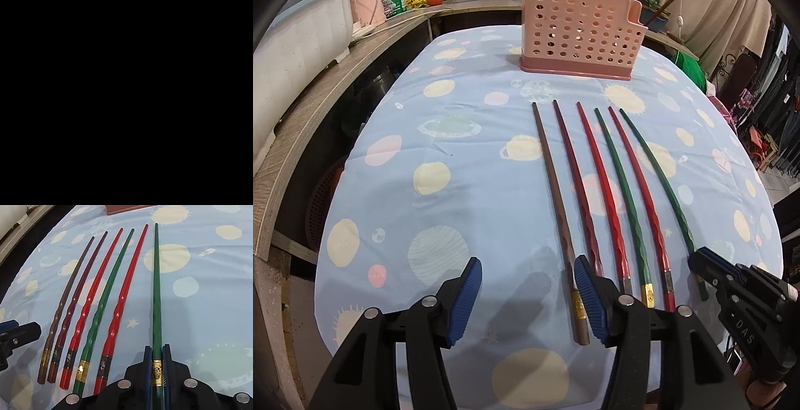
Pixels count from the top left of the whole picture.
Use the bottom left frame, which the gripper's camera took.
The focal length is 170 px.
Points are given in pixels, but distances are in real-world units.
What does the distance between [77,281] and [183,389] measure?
192 mm

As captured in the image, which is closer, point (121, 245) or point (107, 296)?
point (107, 296)

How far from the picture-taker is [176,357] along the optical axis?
12.0 cm

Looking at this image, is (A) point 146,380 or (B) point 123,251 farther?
(B) point 123,251

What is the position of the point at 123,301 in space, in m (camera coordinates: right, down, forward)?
(-0.003, -0.007, 0.167)

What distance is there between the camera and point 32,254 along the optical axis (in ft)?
1.22

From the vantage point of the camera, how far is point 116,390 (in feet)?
0.22

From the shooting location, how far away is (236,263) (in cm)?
14.3

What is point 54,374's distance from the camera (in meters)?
0.15

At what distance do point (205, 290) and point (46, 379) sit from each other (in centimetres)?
18.3

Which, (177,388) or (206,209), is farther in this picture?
(206,209)

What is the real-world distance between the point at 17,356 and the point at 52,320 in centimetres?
8.1

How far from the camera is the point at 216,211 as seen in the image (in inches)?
8.03

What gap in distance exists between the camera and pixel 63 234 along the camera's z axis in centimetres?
35.2

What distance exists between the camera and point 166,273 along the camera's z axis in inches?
6.66

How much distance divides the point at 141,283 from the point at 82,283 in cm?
8.2

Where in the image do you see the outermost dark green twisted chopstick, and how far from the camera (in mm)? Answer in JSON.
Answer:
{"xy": [155, 290], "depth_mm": 161}

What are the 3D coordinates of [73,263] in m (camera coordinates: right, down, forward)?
(-0.087, -0.069, 0.252)
